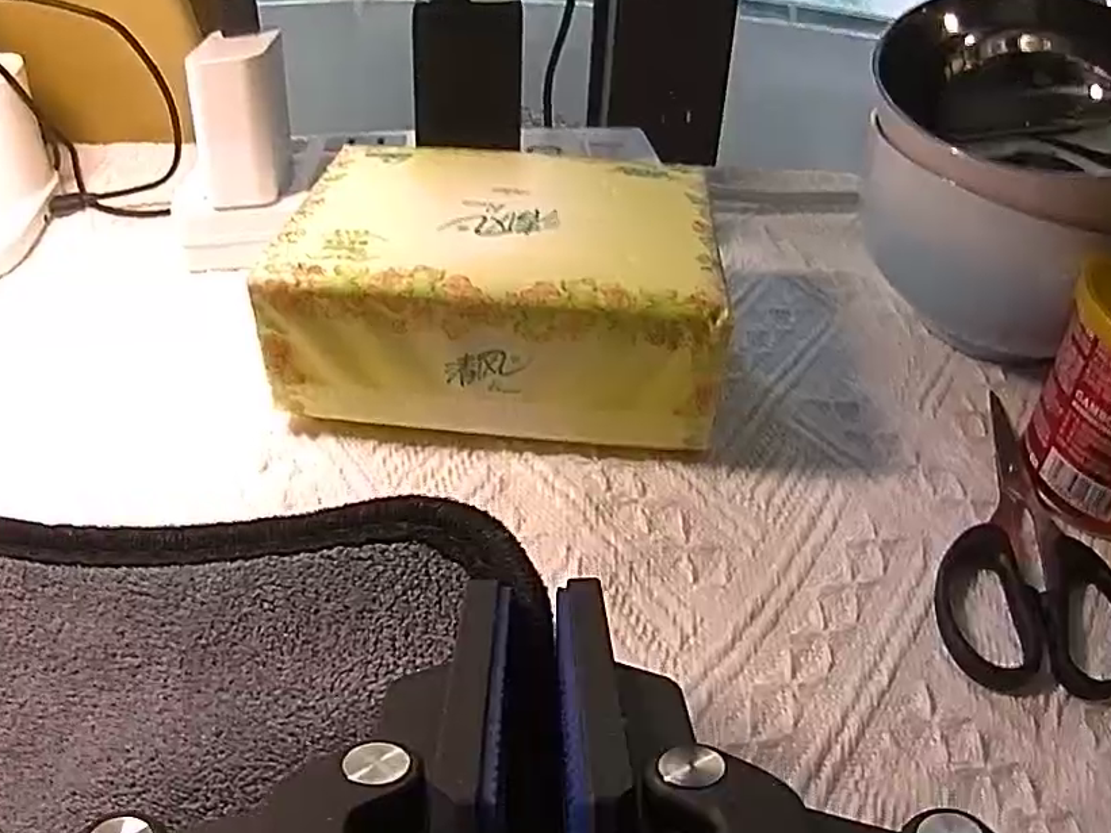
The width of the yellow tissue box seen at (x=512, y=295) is 117 mm.
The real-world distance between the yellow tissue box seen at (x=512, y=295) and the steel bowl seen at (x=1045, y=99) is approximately 201 mm.
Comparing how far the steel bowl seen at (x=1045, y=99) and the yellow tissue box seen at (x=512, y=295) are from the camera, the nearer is the yellow tissue box.
